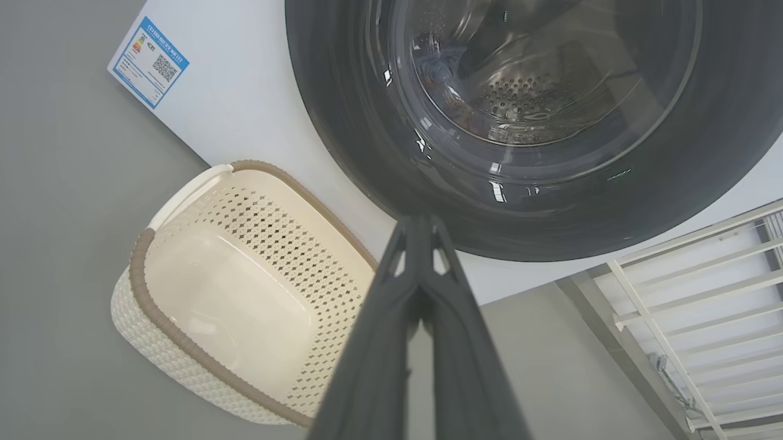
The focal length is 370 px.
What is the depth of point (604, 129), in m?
0.409
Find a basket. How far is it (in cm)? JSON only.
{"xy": [242, 285], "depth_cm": 51.4}
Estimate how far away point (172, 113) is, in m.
0.477
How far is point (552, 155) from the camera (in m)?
0.440
